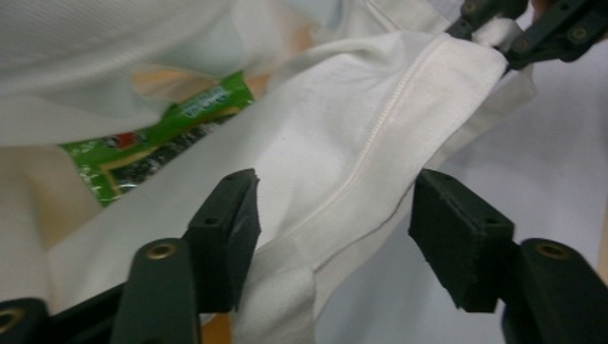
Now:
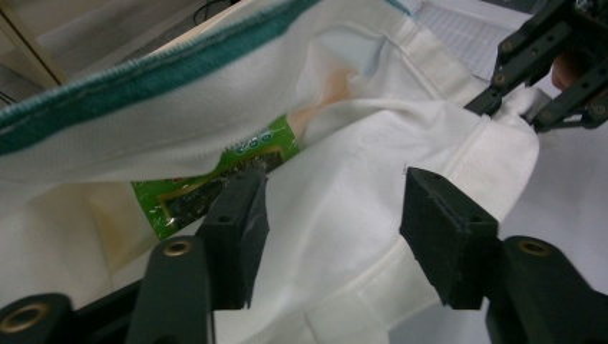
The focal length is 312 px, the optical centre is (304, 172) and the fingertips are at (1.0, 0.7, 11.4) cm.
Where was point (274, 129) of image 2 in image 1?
[230, 90]
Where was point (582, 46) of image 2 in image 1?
out of view
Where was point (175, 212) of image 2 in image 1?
[122, 180]
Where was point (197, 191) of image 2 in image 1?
[147, 158]
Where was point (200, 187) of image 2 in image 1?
[150, 154]
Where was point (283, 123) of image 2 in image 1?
[239, 83]
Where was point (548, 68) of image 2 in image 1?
[525, 3]
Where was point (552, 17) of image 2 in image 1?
out of view
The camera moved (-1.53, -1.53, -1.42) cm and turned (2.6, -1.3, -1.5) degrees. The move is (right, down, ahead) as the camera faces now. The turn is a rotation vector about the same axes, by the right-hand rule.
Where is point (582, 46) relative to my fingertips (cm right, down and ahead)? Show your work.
In image 1: out of view, so can't triangulate
Depth by eye ~ 18.7 cm
Right of the camera = (x - centre x) * depth / focal length = (582 - 304) * 18.7 / 312 = 16.7 cm
Down from the camera = (y - centre y) * depth / focal length = (46 - 172) * 18.7 / 312 = -7.6 cm
From the fingertips = (right, down, depth) - fingertips = (16.7, -7.6, 18.7) - (1.0, 0.7, 11.4) = (15.7, -8.3, 7.3) cm
Between the fingers? no
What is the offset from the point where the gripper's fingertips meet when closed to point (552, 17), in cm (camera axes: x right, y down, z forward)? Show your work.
In image 1: out of view, so can't triangulate
Depth by eye ~ 18.9 cm
Right of the camera ~ 15.2 cm
Down from the camera ~ -9.5 cm
From the fingertips = (right, down, depth) - fingertips = (15.2, -9.5, 18.9) - (1.0, 0.7, 11.4) = (14.2, -10.2, 7.5) cm
Between the fingers? no
